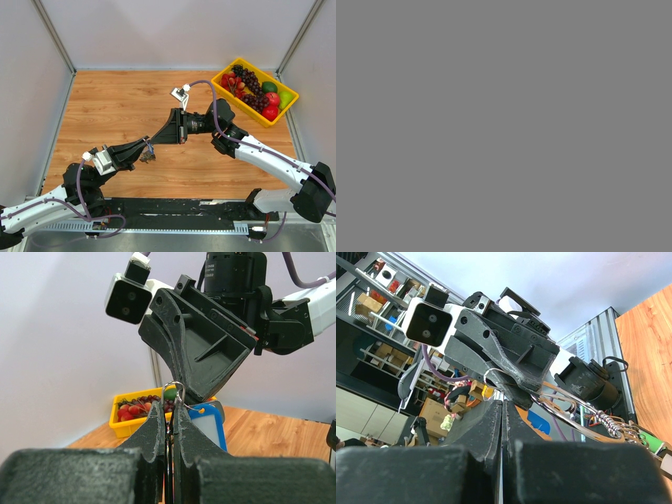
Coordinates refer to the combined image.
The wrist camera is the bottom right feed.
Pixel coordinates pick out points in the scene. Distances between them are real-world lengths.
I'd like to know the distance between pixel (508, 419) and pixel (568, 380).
Around 36.3 centimeters
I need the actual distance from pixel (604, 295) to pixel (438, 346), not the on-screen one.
Around 56.8 centimeters
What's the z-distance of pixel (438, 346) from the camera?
Around 25.3 centimeters
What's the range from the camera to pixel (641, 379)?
Around 47.9 centimeters
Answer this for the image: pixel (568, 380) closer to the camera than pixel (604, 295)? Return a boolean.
True
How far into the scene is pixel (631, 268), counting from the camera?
Around 57.1 centimeters
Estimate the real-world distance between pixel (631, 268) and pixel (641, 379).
Around 29.9 centimeters
